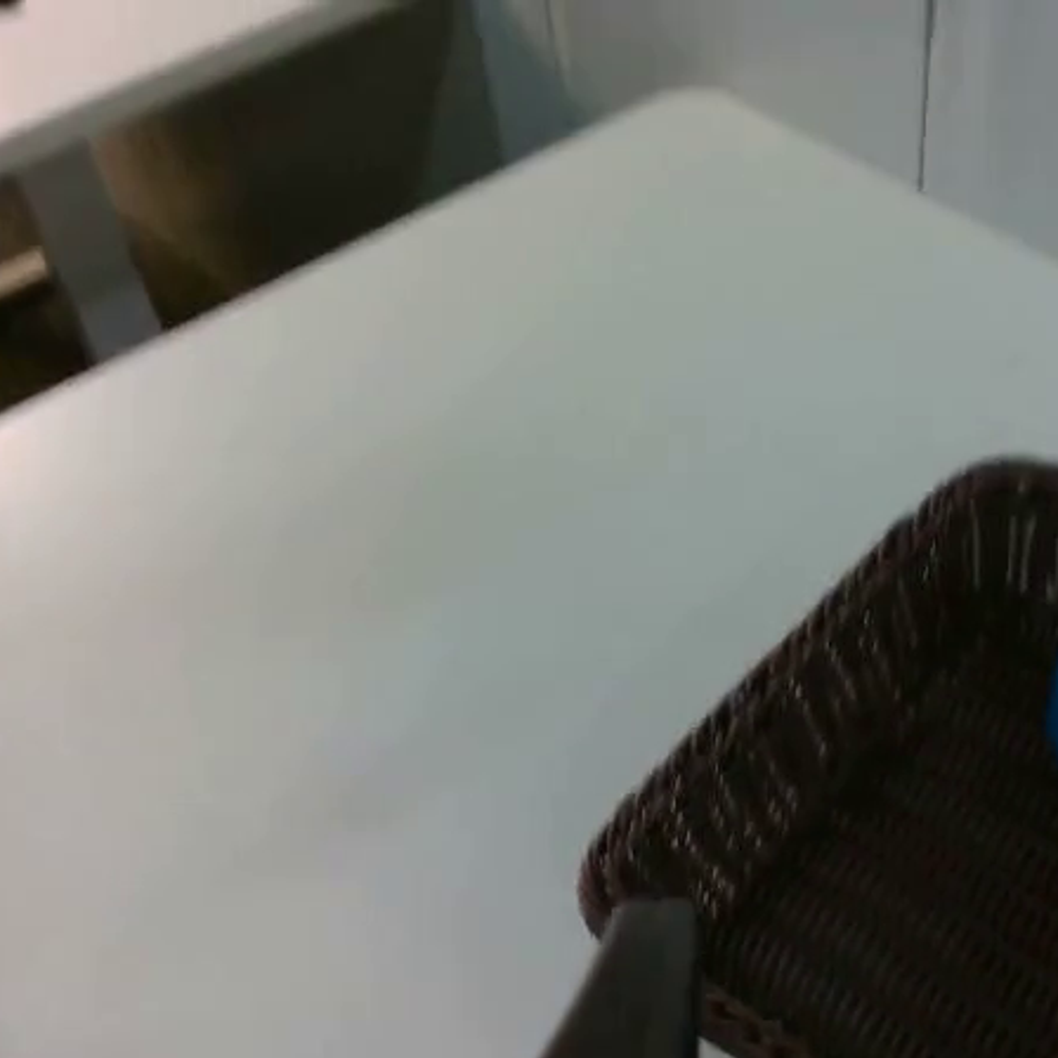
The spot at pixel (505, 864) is 0.0 cm above the tabletop.
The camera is 49.6 cm above the tabletop.
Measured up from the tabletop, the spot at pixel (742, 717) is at 7.0 cm.
